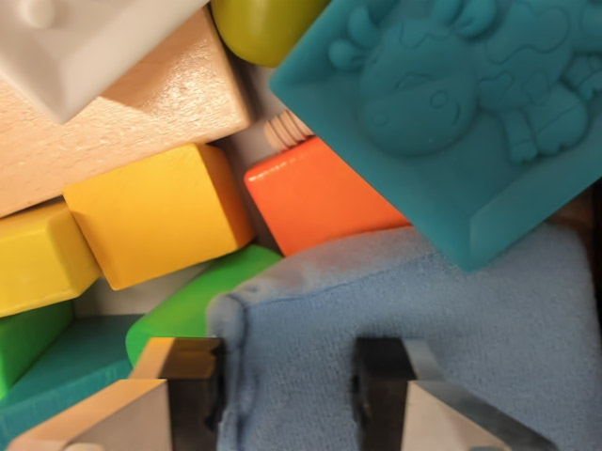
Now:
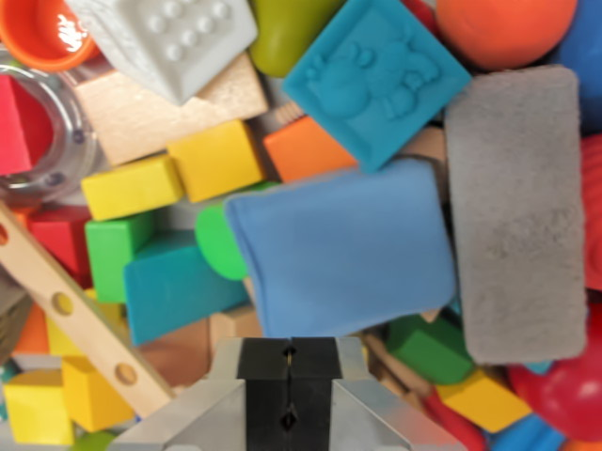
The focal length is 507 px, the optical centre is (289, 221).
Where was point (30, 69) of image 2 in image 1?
out of view
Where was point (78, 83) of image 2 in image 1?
out of view
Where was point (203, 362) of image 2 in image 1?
out of view
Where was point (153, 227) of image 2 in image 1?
[59, 319]
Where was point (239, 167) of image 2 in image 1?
[199, 228]
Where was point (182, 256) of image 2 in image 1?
[97, 385]
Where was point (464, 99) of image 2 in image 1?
out of view
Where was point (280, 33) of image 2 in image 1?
out of view
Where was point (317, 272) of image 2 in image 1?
out of view
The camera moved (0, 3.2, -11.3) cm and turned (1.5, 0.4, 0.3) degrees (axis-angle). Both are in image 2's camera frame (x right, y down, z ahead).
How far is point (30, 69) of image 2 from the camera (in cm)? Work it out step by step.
Match in image 1: out of view, so can't triangulate
Estimated depth ≈ 24.4 cm
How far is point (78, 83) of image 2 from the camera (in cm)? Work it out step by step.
Match in image 1: out of view, so can't triangulate
Estimated depth ≈ 24.4 cm
